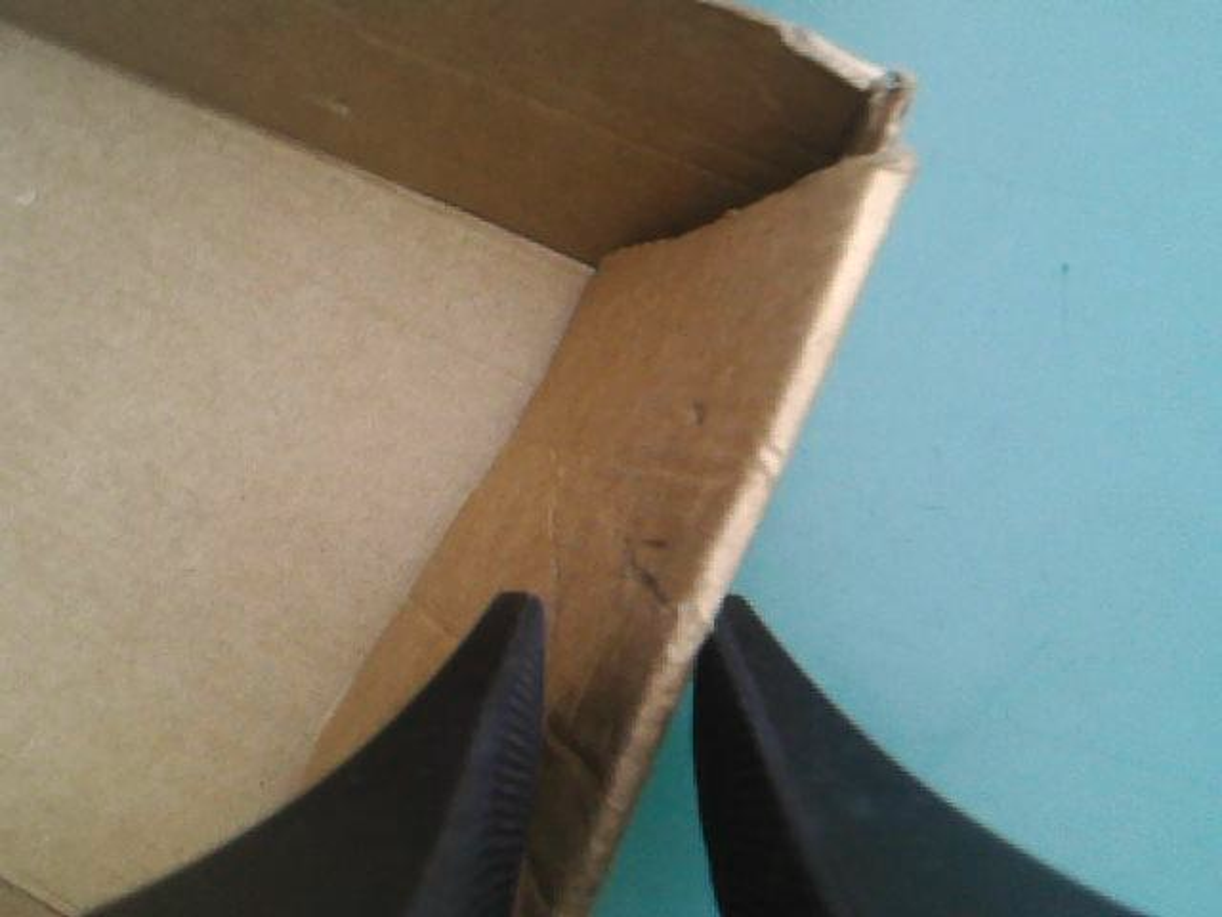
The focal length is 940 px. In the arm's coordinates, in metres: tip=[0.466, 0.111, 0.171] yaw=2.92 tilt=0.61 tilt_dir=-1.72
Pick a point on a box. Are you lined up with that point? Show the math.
Box: pixel (413, 310)
Where the gripper would land if lowered vertically: (619, 662)
Error right in the picture ≈ -0.051 m
Error up in the picture ≈ 0.077 m
Picture right, in the arm's axes = (cos(yaw), sin(yaw)) = (cos(2.92), sin(2.92)) = (-0.976, 0.220)
Picture up, in the arm's axes = (-sin(yaw), cos(yaw)) = (-0.220, -0.976)
Move = error right × picture right + error up × picture up = -0.051 × (-0.976, 0.220) + 0.077 × (-0.220, -0.976) = (0.033, -0.086) m
Goal = tip + move = (0.466, 0.111) + (0.033, -0.086) = (0.499, 0.025) m
Distance to move = √(0.033² + (-0.086)²) = 0.092 m
Lined up (within 0.02 m)? 0.092 ≥ 0.02, so no
